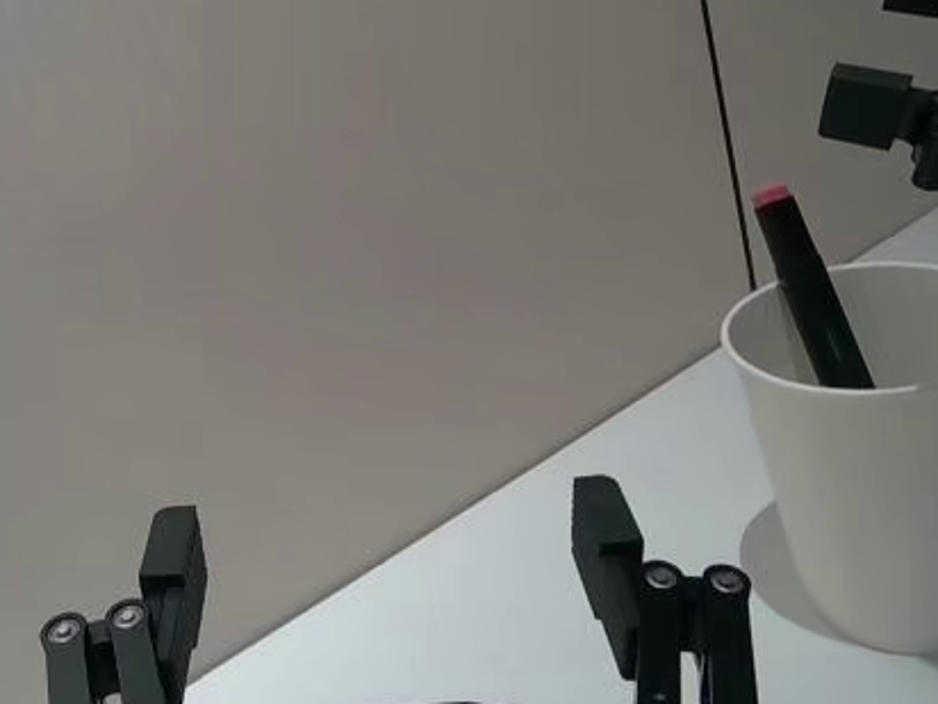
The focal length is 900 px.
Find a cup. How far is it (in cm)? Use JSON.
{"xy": [891, 475], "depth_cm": 26.7}
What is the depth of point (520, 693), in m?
0.331
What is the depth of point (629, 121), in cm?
46.4
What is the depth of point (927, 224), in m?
0.572
